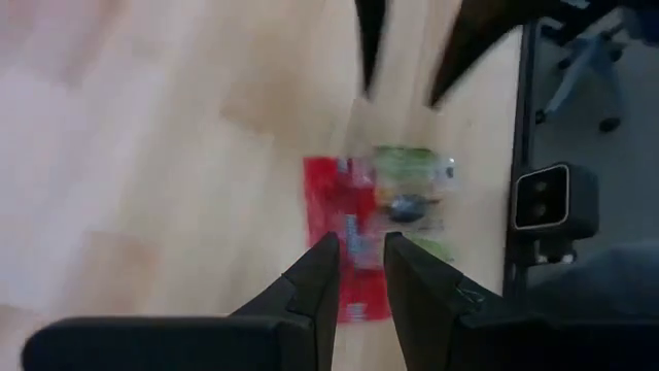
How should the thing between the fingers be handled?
Grip it gently by its edges, since it looks like light, thin packaging that could crumple.
Distance, the point at (93, 265) to the flat red packet at (347, 221)? I need it in meters.
0.156m
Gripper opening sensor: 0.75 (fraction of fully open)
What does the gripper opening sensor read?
The gripper opening sensor reads 0.75 of fully open.
Need the farther of the flat red packet at (347, 221) and the point at (300, 293) from the camera.
The flat red packet at (347, 221)
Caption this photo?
A blurry wrist-camera view of dark gripper fingers reaching towards something small and colorful on a wooden table.
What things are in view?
Red and greenish packaging, wooden tabletop, dark gripper fingers, black device at the table edge, chair base
